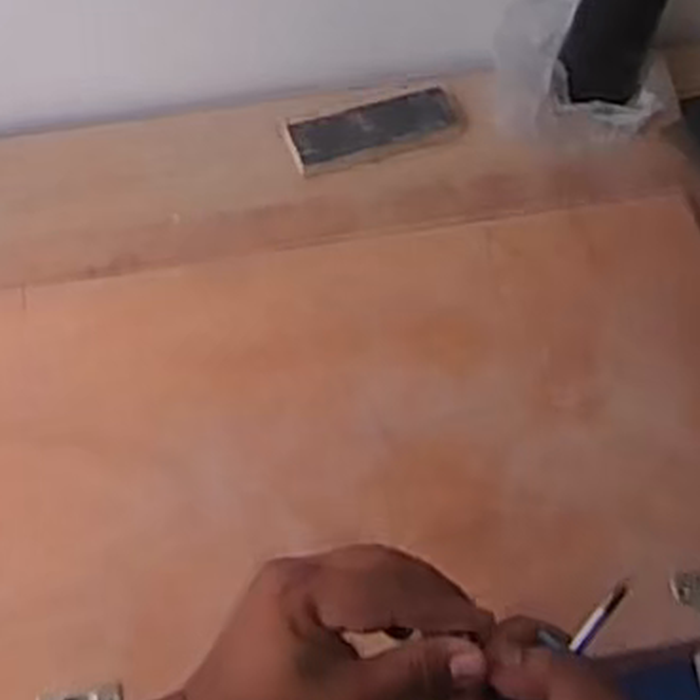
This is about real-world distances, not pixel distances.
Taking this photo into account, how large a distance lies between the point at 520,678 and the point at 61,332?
0.65 metres

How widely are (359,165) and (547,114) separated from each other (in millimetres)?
196

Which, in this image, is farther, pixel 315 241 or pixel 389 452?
pixel 315 241

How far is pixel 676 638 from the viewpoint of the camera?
0.91 meters

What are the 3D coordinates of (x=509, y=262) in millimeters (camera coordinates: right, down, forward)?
(147, -81, 1056)

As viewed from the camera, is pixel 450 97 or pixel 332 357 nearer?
pixel 332 357

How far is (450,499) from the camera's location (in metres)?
0.94

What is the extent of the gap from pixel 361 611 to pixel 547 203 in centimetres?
71.4

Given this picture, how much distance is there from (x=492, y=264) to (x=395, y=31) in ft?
1.02

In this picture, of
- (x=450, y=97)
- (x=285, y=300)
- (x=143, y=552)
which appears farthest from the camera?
(x=450, y=97)

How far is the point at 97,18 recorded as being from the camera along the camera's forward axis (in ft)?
3.58

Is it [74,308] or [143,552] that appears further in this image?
[74,308]

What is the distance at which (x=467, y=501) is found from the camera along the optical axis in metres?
0.94

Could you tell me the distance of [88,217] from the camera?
1098 mm

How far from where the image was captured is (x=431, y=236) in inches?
42.57

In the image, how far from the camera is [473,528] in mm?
930

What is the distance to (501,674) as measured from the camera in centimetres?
49.6

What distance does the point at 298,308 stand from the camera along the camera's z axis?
1031 mm

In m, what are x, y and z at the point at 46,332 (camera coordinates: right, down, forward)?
(-0.274, -0.015, 1.026)

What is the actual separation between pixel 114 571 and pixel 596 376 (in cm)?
43.5

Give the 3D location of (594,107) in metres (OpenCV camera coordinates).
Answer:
(0.253, -0.251, 1.170)

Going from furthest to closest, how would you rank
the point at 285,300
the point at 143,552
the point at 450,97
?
the point at 450,97 > the point at 285,300 > the point at 143,552

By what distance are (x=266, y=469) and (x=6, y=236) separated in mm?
351
